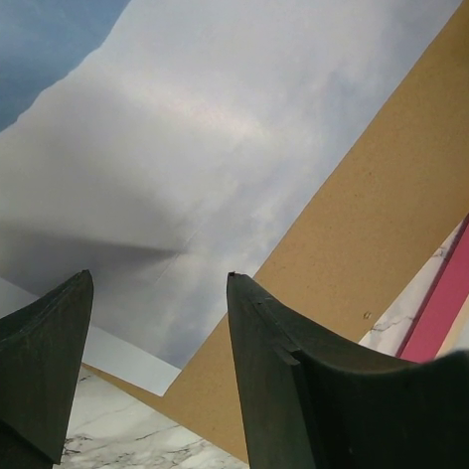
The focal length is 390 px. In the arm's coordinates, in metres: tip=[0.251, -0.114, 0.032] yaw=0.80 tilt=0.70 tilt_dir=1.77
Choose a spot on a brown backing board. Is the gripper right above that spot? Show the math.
Brown backing board: at (417, 170)
Where the gripper would land: (145, 268)
Error right in the image: about 0.162 m
Error up in the image: about 0.031 m
Image right, in the arm's axes = (cos(yaw), sin(yaw)) = (cos(0.80), sin(0.80)) = (0.697, 0.717)
Image up, in the arm's axes = (-sin(yaw), cos(yaw)) = (-0.717, 0.697)
Move = error right * image right + error up * image up = 0.162 * (0.697, 0.717) + 0.031 * (-0.717, 0.697) = (0.091, 0.138) m
Goal = tip + move = (0.251, -0.114) + (0.091, 0.138) = (0.342, 0.024) m
Distance to move = sqrt(0.091^2 + 0.138^2) = 0.165 m
Lined up (within 0.02 m)? 0.165 >= 0.02, so no
